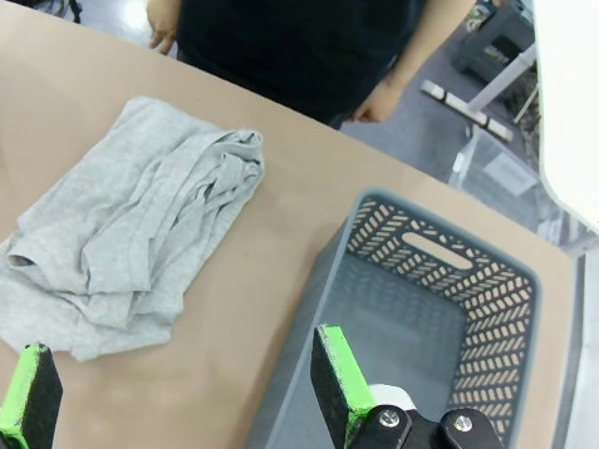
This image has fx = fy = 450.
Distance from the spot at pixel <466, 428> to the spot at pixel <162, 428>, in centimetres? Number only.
37

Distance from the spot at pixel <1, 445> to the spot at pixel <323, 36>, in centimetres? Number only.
60

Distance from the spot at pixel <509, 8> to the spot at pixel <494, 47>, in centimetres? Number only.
26

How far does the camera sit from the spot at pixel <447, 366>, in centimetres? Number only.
50

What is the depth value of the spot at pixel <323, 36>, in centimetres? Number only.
58

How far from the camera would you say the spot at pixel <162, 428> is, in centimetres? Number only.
39

